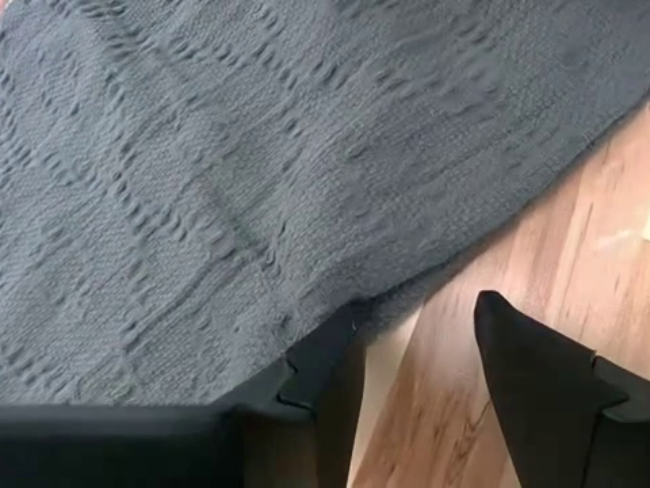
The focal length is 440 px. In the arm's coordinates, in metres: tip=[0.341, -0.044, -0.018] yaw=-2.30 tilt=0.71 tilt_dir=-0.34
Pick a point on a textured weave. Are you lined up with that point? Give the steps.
Textured weave: at (232, 160)
Going straight down, the gripper lands at: (428, 324)
Offset right in the picture ≈ -0.066 m
Offset up in the picture ≈ 0.058 m
Picture right, in the arm's axes = (cos(yaw), sin(yaw)) = (cos(-2.30), sin(-2.30)) = (-0.666, -0.746)
Picture up, in the arm's axes = (-sin(yaw), cos(yaw)) = (0.746, -0.666)
Move = offset right × picture right + offset up × picture up = -0.066 × (-0.666, -0.746) + 0.058 × (0.746, -0.666) = (0.087, 0.011) m
Target = tip + move = (0.341, -0.044) + (0.087, 0.011) = (0.428, -0.033) m
Length of the move = √(0.087² + 0.011²) = 0.088 m
Lined up (within 0.02 m)? 0.088 ≥ 0.02, so no
